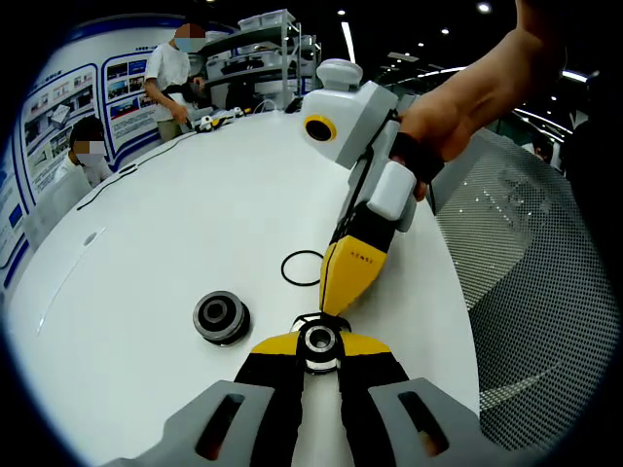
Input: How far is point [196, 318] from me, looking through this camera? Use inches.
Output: About 5 inches
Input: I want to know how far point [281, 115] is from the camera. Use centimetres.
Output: About 110 centimetres
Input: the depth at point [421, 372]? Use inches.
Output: About 4 inches
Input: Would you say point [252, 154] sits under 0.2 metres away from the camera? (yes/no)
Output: No
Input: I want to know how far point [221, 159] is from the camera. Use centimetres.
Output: About 45 centimetres
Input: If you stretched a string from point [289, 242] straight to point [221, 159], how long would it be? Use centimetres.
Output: About 37 centimetres
